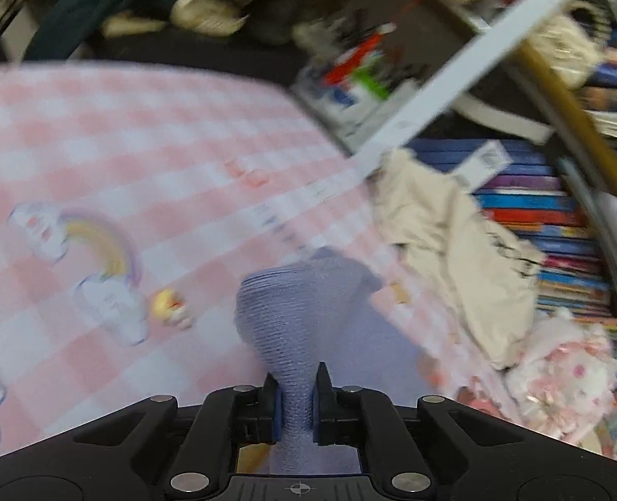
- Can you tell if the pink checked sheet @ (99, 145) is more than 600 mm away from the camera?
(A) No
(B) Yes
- A
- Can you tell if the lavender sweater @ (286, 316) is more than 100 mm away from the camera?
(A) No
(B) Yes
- B
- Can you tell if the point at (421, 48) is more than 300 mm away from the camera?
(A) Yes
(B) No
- A
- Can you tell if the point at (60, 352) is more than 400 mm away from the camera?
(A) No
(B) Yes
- A
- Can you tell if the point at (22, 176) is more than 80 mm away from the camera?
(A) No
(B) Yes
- B
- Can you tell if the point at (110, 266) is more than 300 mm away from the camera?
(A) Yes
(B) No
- B
